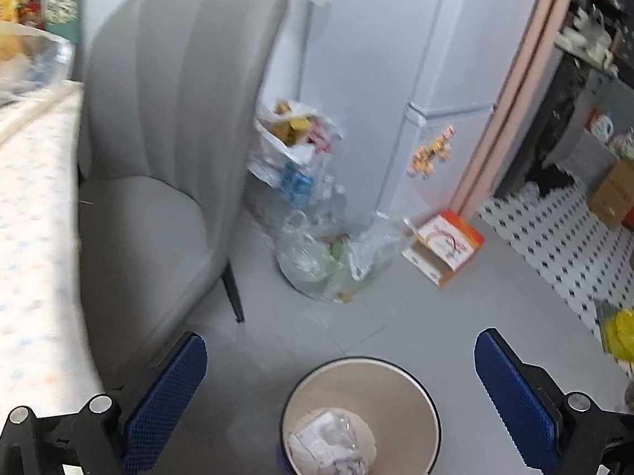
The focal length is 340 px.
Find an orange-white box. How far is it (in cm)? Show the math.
Position in the image: (444, 245)
Opposite edges: (421, 226), (464, 264)
Size in pixels = √((464 - 421)² + (264 - 226)²) = 57 px
Real size ≈ 20.8 cm
Depth = focal length × real size / size in pixels = 340 × 20.8 / 57 = 124.1 cm
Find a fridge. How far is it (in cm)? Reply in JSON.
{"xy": [410, 53], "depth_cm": 73.5}
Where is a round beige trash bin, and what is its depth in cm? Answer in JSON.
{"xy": [373, 389], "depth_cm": 55.1}
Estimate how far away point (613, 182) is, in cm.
167.8
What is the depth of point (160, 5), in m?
0.480
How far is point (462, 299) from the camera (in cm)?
116.5
